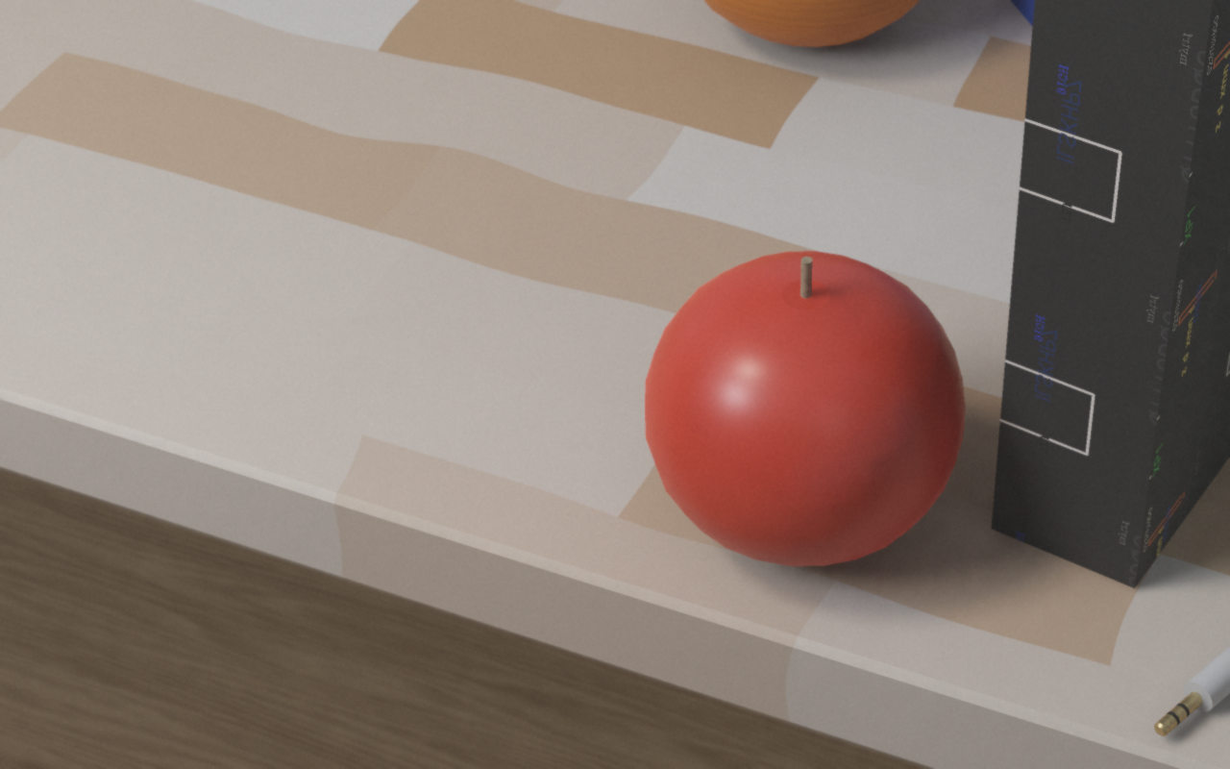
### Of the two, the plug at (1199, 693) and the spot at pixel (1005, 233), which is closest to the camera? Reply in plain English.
the plug at (1199, 693)

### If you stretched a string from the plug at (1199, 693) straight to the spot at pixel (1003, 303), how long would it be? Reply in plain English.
Close to 0.146 metres.

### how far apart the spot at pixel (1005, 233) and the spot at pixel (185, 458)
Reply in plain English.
0.228 metres or so.

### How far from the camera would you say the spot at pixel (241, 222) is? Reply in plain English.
0.769 metres or so.

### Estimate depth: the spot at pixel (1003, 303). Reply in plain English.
Somewhere near 0.733 metres.

